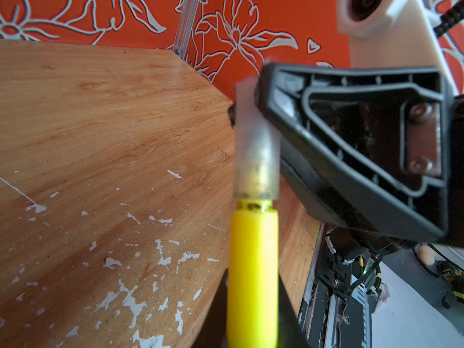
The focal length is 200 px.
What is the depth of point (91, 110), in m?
0.366
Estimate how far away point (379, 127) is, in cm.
8.6
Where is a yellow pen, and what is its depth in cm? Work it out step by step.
Pixel: (254, 233)
Endpoints: (234, 212), (277, 213)
Span in the image = √((277 − 234)² + (213 − 212)²) = 43 px
Physical span ≈ 1.3 cm
Depth = focal length × physical span / span in the image = 200 × 1.3 / 43 = 6.0 cm
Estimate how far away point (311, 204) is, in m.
0.096
